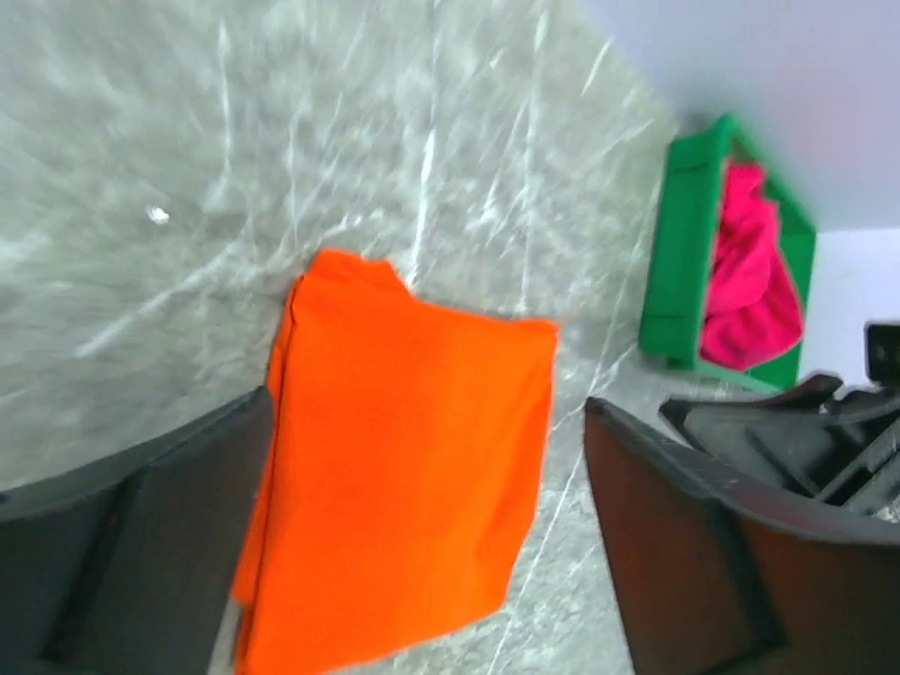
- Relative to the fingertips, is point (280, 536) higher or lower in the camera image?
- Lower
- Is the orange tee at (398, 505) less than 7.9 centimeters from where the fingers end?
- No
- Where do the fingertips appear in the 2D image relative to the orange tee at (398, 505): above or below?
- Above
